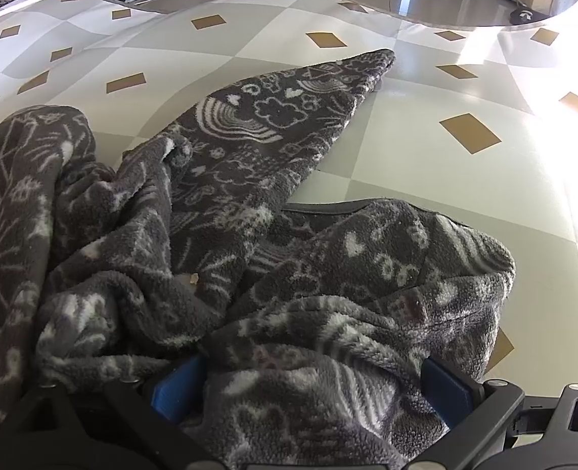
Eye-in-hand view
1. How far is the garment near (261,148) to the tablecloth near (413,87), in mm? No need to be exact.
220 millimeters
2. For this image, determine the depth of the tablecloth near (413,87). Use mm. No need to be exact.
350 millimeters
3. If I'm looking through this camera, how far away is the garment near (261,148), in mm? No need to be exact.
214 millimeters
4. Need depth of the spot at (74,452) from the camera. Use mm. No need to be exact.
53 millimeters
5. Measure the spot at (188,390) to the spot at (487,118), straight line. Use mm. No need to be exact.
341 millimeters
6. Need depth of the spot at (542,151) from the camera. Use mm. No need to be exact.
285 millimeters
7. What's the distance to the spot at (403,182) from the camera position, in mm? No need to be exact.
253 millimeters
